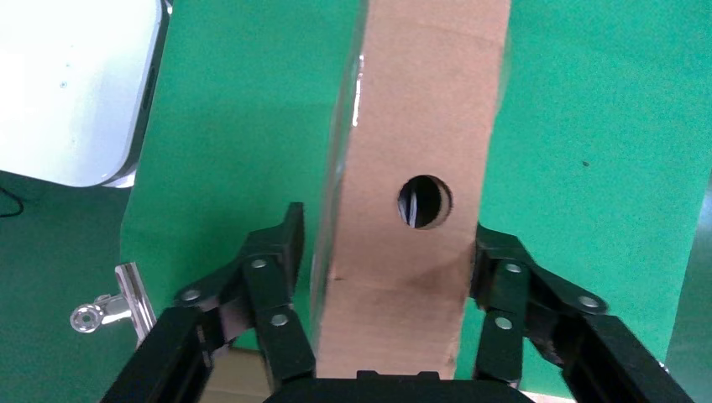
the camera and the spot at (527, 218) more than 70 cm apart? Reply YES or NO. NO.
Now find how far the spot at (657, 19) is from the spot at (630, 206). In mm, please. About 206 mm.
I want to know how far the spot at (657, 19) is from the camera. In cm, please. About 39.7 cm.
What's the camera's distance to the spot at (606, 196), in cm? About 40.0 cm.
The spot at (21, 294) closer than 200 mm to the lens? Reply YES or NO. NO.
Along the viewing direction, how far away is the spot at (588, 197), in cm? About 39.9 cm.
